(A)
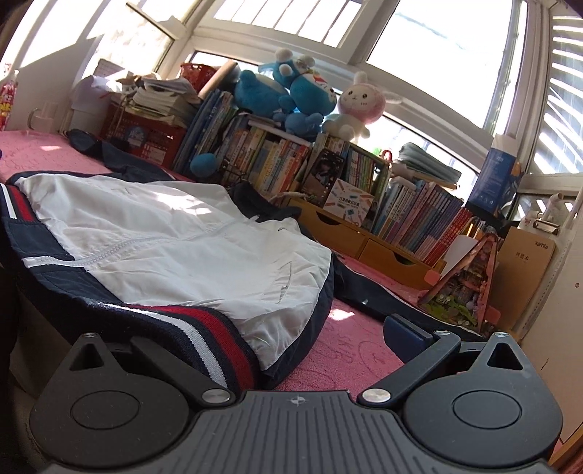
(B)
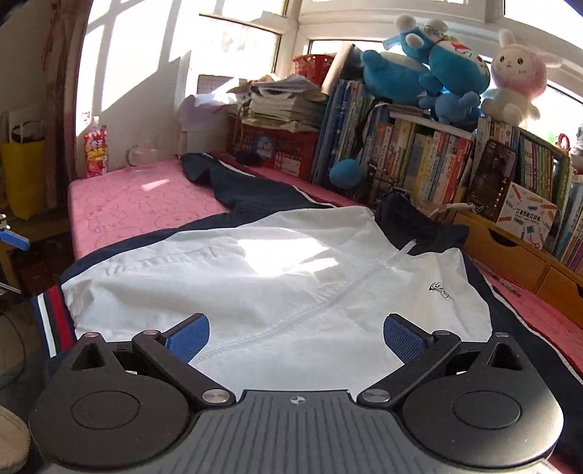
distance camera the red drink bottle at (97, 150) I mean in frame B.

about 0.519 m

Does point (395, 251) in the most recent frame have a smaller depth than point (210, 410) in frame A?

no

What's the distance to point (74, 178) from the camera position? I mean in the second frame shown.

about 0.535 m

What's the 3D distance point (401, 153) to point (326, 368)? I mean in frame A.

about 0.784 m

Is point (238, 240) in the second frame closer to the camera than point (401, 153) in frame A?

yes

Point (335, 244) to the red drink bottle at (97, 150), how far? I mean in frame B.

about 0.625 m

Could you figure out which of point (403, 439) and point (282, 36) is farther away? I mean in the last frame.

point (282, 36)

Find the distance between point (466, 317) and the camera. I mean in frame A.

about 0.536 m

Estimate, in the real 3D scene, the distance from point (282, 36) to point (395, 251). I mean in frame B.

about 0.927 m

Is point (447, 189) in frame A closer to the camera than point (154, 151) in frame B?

no

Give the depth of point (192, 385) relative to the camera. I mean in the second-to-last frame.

about 0.060 m

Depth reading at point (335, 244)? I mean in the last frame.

about 0.405 m

